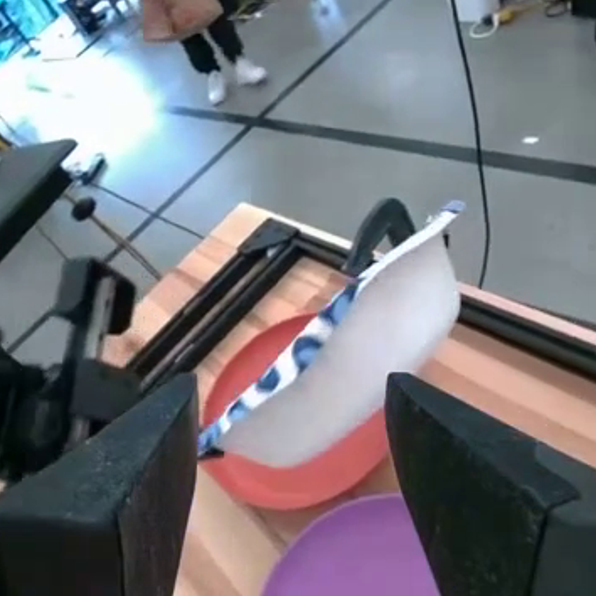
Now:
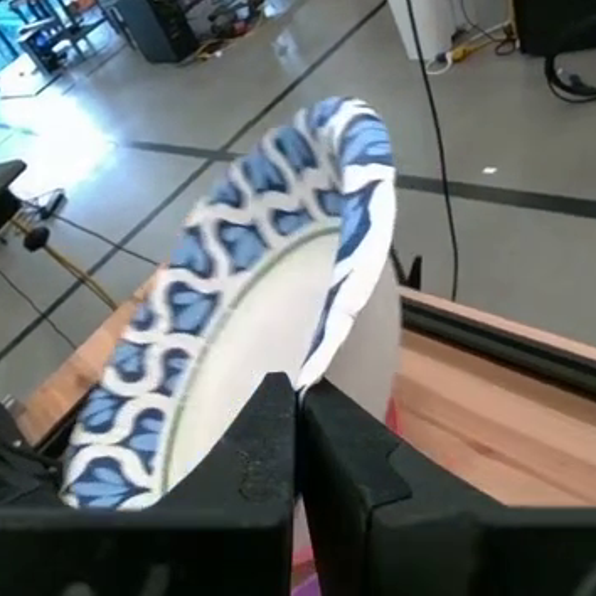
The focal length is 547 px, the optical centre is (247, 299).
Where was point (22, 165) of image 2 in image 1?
[73, 143]
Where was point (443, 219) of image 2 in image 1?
[476, 190]
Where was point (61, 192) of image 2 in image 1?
[101, 157]
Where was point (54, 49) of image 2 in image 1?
[93, 10]
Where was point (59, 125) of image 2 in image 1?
[99, 88]
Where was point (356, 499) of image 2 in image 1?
on the gripper
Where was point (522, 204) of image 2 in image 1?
[562, 176]
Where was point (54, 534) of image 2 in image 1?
on the gripper
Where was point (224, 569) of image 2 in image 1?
on the gripper
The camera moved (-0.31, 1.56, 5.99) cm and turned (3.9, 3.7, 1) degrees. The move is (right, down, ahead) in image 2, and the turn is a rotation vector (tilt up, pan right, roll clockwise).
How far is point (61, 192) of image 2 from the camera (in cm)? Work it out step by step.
Same point in image 1: (101, 157)
Lens distortion: small
Corrected for the turn = (101, 157) rotated by (-3.9, -3.7, -1) degrees = (63, 197)
Shift in y = 197 - 192 = 5 px, too small to triangulate
Depth by eye ≈ 357.7 cm
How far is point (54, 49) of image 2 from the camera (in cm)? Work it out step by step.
Same point in image 1: (93, 10)
Lens distortion: small
Corrected for the turn = (93, 10) rotated by (-3.9, -3.7, -1) degrees = (55, 54)
Shift in y = 54 - 49 = 5 px, too small to triangulate
Depth by eye ≈ 521.3 cm
